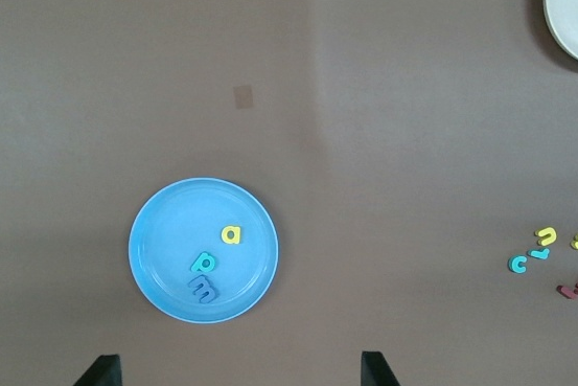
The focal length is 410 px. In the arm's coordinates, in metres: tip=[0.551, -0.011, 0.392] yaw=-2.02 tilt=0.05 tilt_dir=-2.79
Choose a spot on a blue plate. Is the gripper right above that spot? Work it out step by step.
Blue plate: pixel (204, 249)
Where the gripper would land: (251, 218)
Error right in the picture ≈ -0.066 m
Error up in the picture ≈ -0.041 m
Picture right, in the arm's axes = (cos(yaw), sin(yaw)) = (cos(-2.02), sin(-2.02)) = (-0.434, -0.901)
Picture up, in the arm's axes = (-sin(yaw), cos(yaw)) = (0.901, -0.434)
Move = error right * picture right + error up * picture up = -0.066 * (-0.434, -0.901) + (-0.041) * (0.901, -0.434) = (-0.008, 0.077) m
Goal = tip + move = (0.551, -0.011) + (-0.008, 0.077) = (0.543, 0.066) m
Distance to move = sqrt((-0.008)^2 + 0.077^2) = 0.077 m
Lined up (within 0.02 m)? 0.077 >= 0.02, so no
